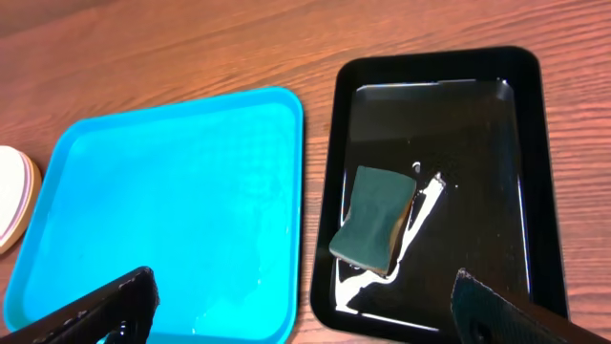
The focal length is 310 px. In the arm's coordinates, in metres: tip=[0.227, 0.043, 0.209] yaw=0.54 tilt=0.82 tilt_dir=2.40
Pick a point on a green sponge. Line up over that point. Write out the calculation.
Green sponge: at (374, 215)
Spot straight below the gripper: (369, 284)
Gap right in the image ≈ 0.011 m
Gap up in the image ≈ 0.059 m
Image right, in the arm's axes = (cos(yaw), sin(yaw)) = (cos(0.54), sin(0.54)) = (0.858, 0.514)
Image up, in the arm's axes = (-sin(yaw), cos(yaw)) = (-0.514, 0.858)
Move = gap right · image right + gap up · image up = 0.011 · (0.858, 0.514) + 0.059 · (-0.514, 0.858) = (-0.021, 0.056) m
New position = tip + move = (0.227, 0.043) + (-0.021, 0.056) = (0.206, 0.099) m
Distance to move = √((-0.021)² + 0.056²) = 0.060 m
Lined up already (within 0.02 m)? 0.060 ≥ 0.02, so no
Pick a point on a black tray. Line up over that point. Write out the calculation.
Black tray: at (516, 114)
Spot straight below the gripper: (369, 284)
Gap right in the image ≈ 0.153 m
Gap up in the image ≈ 0.159 m
Image right, in the arm's axes = (cos(yaw), sin(yaw)) = (cos(0.54), sin(0.54)) = (0.858, 0.514)
Image up, in the arm's axes = (-sin(yaw), cos(yaw)) = (-0.514, 0.858)
Move = gap right · image right + gap up · image up = 0.153 · (0.858, 0.514) + 0.159 · (-0.514, 0.858) = (0.050, 0.215) m
New position = tip + move = (0.227, 0.043) + (0.050, 0.215) = (0.277, 0.258) m
Distance to move = √(0.050² + 0.215²) = 0.221 m
Lined up already (within 0.02 m)? 0.221 ≥ 0.02, so no
